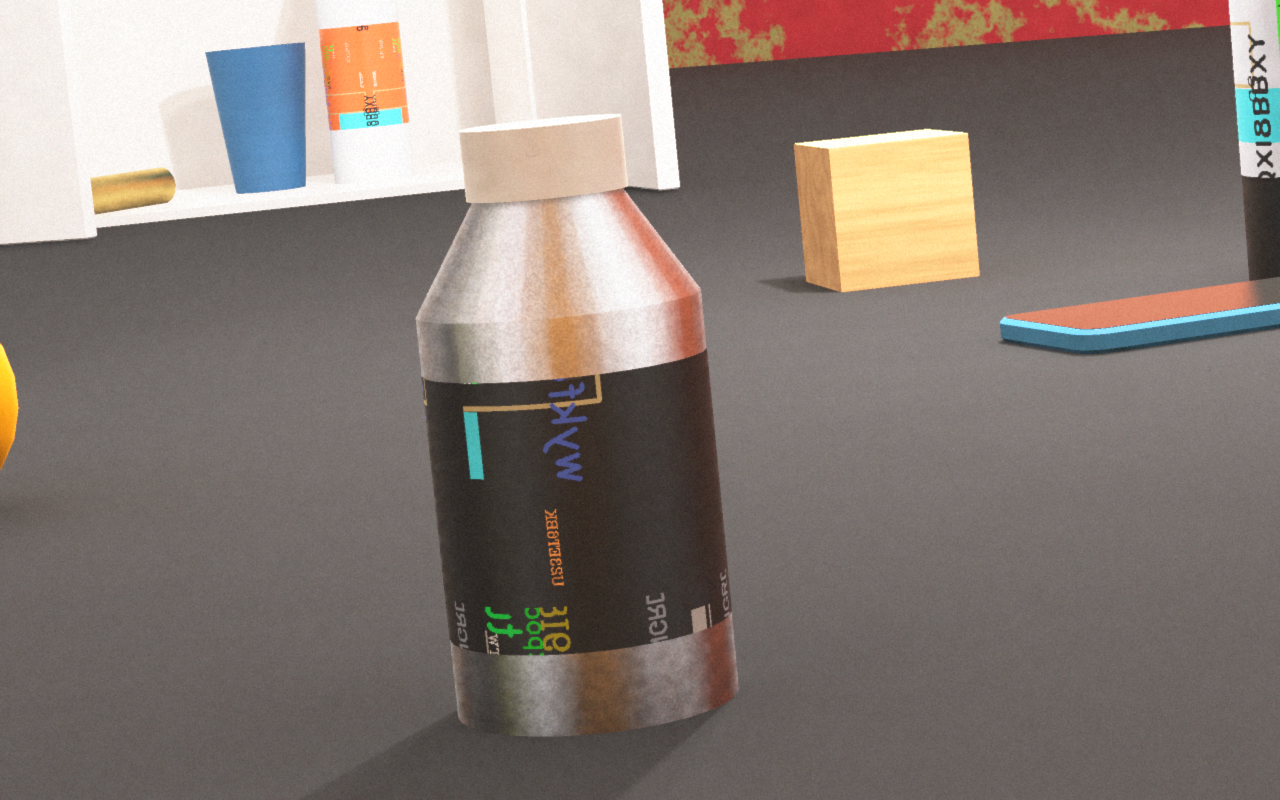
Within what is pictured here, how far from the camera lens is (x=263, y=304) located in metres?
1.488

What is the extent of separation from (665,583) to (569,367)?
0.043 m

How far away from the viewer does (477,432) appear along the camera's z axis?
56.5 cm

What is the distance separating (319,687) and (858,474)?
0.234m

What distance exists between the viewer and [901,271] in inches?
50.80

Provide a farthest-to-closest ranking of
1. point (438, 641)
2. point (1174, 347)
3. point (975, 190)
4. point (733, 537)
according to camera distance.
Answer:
point (975, 190) → point (1174, 347) → point (733, 537) → point (438, 641)

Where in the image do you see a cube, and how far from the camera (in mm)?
(887, 209), 1286 mm

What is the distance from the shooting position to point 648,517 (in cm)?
56.6

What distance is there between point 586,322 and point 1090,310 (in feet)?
1.757

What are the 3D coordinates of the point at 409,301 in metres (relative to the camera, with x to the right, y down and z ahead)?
(-0.105, -0.045, 1.431)

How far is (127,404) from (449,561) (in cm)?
58.2

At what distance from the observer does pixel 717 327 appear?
1203mm

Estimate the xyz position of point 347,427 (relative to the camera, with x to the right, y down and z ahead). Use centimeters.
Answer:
(-9.4, 0.9, 101.9)

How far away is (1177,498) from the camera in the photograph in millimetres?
745

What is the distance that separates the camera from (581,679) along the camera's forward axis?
0.566 m

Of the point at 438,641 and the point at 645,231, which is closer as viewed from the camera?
the point at 645,231

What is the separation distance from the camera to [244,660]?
0.663 meters
